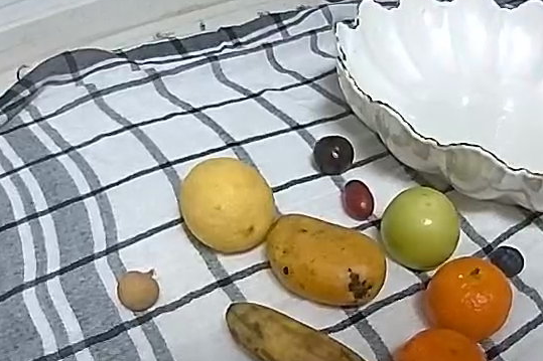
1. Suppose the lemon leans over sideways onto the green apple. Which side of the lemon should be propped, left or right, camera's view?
right
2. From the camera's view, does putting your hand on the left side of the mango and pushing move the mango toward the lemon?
no
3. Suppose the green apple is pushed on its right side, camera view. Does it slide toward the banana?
yes
